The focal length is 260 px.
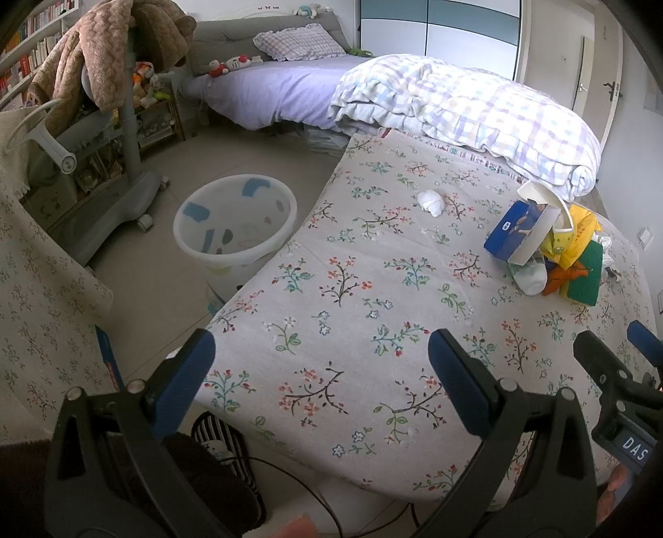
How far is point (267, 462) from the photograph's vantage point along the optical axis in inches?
14.47

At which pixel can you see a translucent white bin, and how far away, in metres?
[234,226], 0.468 metres

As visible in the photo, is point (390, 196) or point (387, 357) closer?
point (387, 357)

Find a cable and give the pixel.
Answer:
(290,476)

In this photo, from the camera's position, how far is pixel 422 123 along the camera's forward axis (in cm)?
48.5

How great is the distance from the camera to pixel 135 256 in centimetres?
71.5

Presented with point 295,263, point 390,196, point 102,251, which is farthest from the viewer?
point 102,251

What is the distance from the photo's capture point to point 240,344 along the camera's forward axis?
208 millimetres

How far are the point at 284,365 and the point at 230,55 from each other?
1752 mm

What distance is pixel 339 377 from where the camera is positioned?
191mm

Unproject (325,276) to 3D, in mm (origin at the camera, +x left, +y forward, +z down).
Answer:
(-4, 259, 17)

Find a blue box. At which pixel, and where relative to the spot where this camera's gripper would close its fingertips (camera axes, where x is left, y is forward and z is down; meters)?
(518, 231), offset (-0.237, 0.108, -0.070)

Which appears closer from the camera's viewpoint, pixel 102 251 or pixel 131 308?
pixel 131 308

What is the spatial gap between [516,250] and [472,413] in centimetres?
24.2

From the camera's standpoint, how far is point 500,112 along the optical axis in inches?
14.39

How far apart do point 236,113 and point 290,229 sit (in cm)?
110.8

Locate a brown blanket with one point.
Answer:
(112, 83)

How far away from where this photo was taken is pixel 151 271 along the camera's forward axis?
2.206 feet

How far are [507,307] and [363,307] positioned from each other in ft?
0.552

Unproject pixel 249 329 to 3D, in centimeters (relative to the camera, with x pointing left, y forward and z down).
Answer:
(6.5, 21.9, 6.3)

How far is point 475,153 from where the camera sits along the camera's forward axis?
1.432 feet
